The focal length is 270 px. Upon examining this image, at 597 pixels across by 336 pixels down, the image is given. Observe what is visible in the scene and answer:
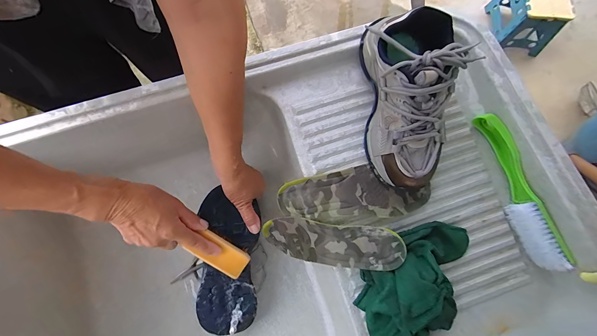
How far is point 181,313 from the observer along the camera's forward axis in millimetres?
494

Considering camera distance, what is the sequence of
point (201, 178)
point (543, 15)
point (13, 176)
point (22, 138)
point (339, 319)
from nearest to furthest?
point (13, 176), point (22, 138), point (339, 319), point (201, 178), point (543, 15)

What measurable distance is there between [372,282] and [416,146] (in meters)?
0.191

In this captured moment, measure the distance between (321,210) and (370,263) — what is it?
0.096 meters

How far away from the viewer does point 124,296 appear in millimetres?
492

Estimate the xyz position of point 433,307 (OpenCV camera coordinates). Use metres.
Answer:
(0.162, 0.167, 0.323)

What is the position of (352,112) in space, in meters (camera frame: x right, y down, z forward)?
(0.082, -0.085, 0.413)

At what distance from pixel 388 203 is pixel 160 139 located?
39.4 centimetres

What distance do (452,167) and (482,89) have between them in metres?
0.127

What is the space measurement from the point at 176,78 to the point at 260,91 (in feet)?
0.389

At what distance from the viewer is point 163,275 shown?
516mm

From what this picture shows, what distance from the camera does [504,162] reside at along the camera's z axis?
411 mm

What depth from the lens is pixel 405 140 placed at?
33.9 centimetres

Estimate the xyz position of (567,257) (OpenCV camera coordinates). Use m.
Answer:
(0.363, 0.121, 0.366)

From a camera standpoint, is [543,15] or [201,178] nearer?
[201,178]

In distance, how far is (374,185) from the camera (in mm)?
394

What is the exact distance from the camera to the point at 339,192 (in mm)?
386

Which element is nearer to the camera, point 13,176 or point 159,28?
point 13,176

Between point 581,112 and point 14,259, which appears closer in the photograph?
point 14,259

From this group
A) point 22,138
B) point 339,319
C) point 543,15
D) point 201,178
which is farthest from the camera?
point 543,15

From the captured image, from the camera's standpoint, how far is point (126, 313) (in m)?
0.483

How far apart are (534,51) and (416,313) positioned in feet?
5.412

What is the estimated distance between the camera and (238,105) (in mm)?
352
